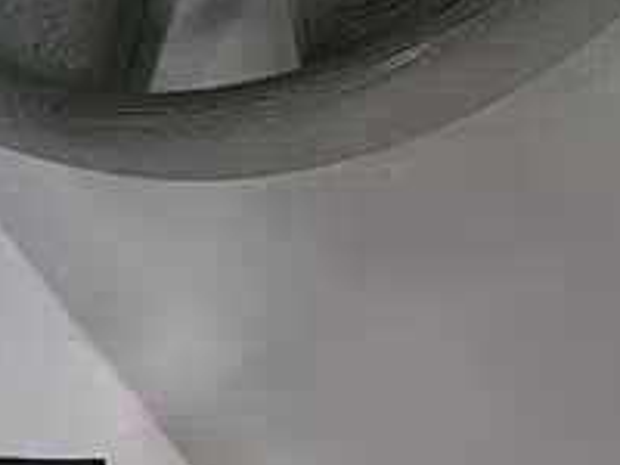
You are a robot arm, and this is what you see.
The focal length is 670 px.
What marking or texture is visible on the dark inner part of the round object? It has fine, curved lines that follow the edge of the object.
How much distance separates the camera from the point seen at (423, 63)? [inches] 4.9 in
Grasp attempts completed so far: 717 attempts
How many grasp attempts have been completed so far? A total of 717 grasp attempts have been completed so far.
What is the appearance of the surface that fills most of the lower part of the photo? It is a plain, smooth-looking grey surface with soft shading.
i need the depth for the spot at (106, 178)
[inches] 7.5 in
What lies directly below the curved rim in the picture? A plain grey area
